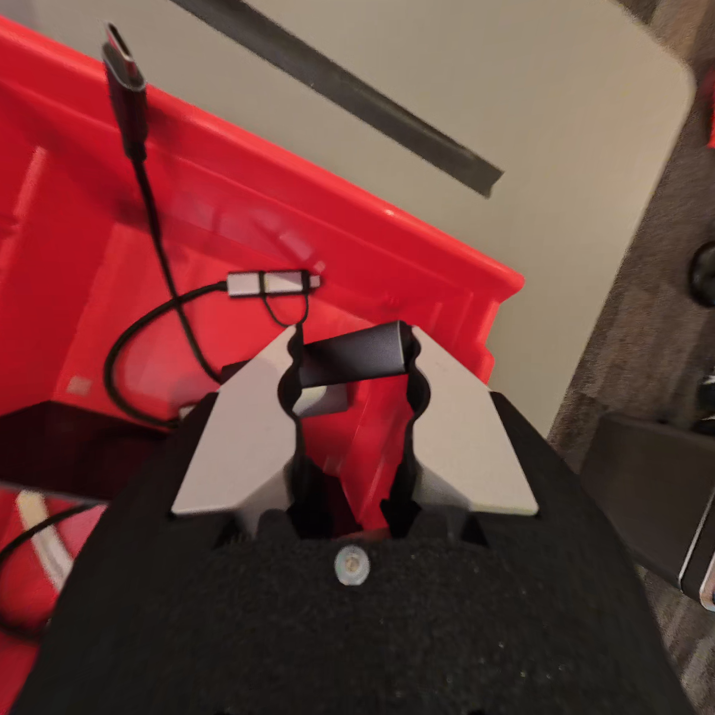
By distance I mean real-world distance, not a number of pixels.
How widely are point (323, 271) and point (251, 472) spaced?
143 mm

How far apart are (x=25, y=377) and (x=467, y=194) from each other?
0.958ft

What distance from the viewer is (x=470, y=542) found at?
6.4cm

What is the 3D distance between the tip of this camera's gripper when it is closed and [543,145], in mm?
220

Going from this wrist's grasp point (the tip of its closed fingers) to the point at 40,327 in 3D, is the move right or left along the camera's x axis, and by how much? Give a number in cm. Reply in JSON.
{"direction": "left", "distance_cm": 16.0}

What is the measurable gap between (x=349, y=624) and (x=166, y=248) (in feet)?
0.688

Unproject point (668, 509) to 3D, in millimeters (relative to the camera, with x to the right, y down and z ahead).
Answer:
(885, 433, 853)

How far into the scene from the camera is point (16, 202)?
0.400 ft

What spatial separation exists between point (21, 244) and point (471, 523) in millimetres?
200

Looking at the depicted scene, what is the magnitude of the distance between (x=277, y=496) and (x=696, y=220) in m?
1.717

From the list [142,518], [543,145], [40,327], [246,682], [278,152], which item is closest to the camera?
[246,682]

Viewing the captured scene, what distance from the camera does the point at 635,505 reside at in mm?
930

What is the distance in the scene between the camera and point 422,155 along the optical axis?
213mm

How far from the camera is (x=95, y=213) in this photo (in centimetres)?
15.7

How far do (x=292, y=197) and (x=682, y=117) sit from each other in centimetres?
35.5

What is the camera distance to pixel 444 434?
0.078m

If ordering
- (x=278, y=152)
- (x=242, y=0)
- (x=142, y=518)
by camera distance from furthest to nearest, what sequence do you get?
(x=242, y=0), (x=278, y=152), (x=142, y=518)

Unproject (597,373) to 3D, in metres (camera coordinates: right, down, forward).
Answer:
(0.870, 0.057, 1.086)

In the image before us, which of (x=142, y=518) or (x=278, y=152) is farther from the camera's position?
(x=278, y=152)

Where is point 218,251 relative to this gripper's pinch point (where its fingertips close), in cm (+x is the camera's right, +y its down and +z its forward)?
(-8.7, -5.1, 3.7)

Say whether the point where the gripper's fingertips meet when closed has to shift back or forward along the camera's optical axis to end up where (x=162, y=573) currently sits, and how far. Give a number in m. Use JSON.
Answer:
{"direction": "back", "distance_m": 0.100}

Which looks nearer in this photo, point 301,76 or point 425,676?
point 425,676

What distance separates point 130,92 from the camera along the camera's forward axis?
8.1 cm

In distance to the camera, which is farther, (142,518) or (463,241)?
(463,241)

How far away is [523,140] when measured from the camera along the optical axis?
227 millimetres

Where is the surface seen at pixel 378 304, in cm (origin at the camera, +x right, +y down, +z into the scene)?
(1.4, -3.7, 21.0)

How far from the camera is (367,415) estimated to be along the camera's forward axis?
0.211m
